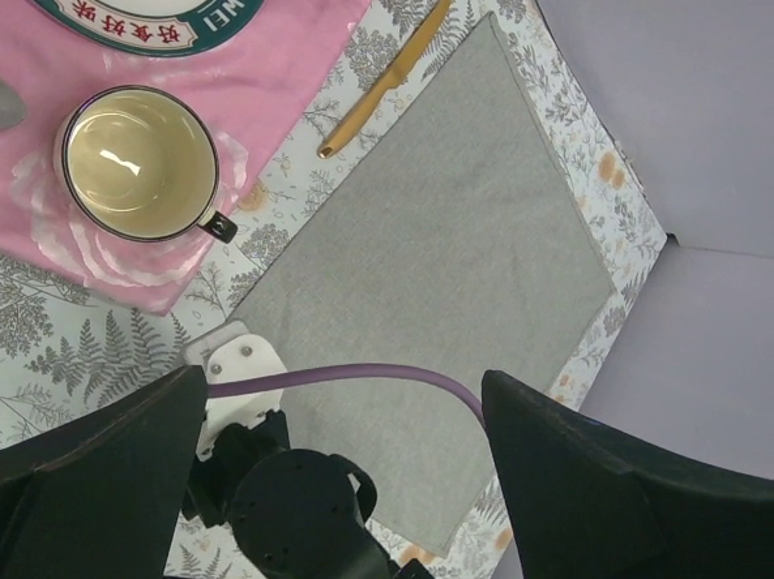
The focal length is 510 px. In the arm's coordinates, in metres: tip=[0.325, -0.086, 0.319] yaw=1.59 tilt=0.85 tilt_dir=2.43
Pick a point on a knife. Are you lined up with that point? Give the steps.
Knife: at (396, 74)
Spot straight below the gripper: (109, 253)
Gap right in the image ≈ 0.268 m
Gap up in the image ≈ 0.144 m
Image right, in the arm's axes = (cos(yaw), sin(yaw)) = (cos(1.59), sin(1.59)) = (-0.019, 1.000)
Image up, in the arm's axes = (-sin(yaw), cos(yaw)) = (-1.000, -0.019)
Move = gap right × image right + gap up × image up = 0.268 × (-0.019, 1.000) + 0.144 × (-1.000, -0.019) = (-0.149, 0.265) m
Target = tip + move = (0.325, -0.086) + (-0.149, 0.265) = (0.176, 0.179) m
Distance to move = √((-0.149)² + 0.265²) = 0.304 m
Lined up (within 0.02 m)? 0.304 ≥ 0.02, so no
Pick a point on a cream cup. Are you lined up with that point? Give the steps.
Cream cup: at (137, 166)
Spot straight below the gripper: (109, 253)
Gap right in the image ≈ 0.025 m
Gap up in the image ≈ 0.061 m
Image right, in the arm's axes = (cos(yaw), sin(yaw)) = (cos(1.59), sin(1.59)) = (-0.019, 1.000)
Image up, in the arm's axes = (-sin(yaw), cos(yaw)) = (-1.000, -0.019)
Move = gap right × image right + gap up × image up = 0.025 × (-0.019, 1.000) + 0.061 × (-1.000, -0.019) = (-0.061, 0.024) m
Target = tip + move = (0.325, -0.086) + (-0.061, 0.024) = (0.264, -0.062) m
Distance to move = √((-0.061)² + 0.024²) = 0.066 m
Lined up (within 0.02 m)? 0.066 ≥ 0.02, so no
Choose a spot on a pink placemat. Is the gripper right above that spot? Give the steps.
Pink placemat: at (249, 88)
Spot straight below the gripper: (109, 253)
Gap right in the image ≈ 0.112 m
Gap up in the image ≈ 0.118 m
Image right, in the arm's axes = (cos(yaw), sin(yaw)) = (cos(1.59), sin(1.59)) = (-0.019, 1.000)
Image up, in the arm's axes = (-sin(yaw), cos(yaw)) = (-1.000, -0.019)
Move = gap right × image right + gap up × image up = 0.112 × (-0.019, 1.000) + 0.118 × (-1.000, -0.019) = (-0.120, 0.110) m
Target = tip + move = (0.325, -0.086) + (-0.120, 0.110) = (0.205, 0.024) m
Distance to move = √((-0.120)² + 0.110²) = 0.163 m
Lined up (within 0.02 m)? 0.163 ≥ 0.02, so no
